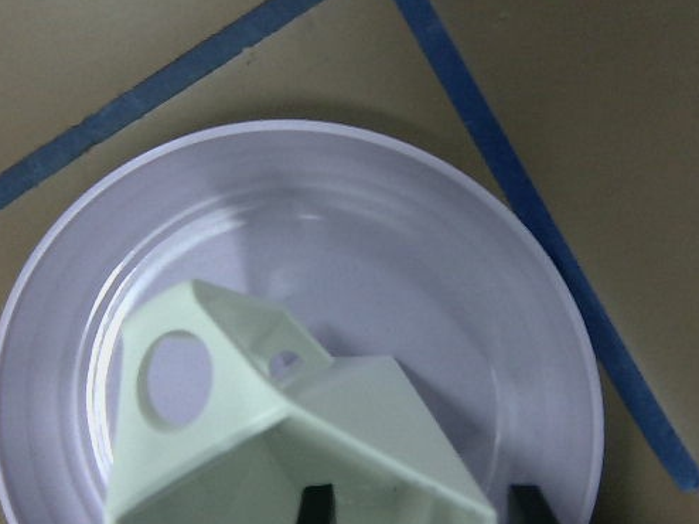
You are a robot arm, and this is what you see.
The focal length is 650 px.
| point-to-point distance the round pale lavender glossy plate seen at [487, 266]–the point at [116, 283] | 0.125 meters |
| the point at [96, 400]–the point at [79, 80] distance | 0.111 meters |
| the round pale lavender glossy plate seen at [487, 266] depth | 0.210 meters |
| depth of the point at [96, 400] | 0.234 meters |
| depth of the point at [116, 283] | 0.227 meters |
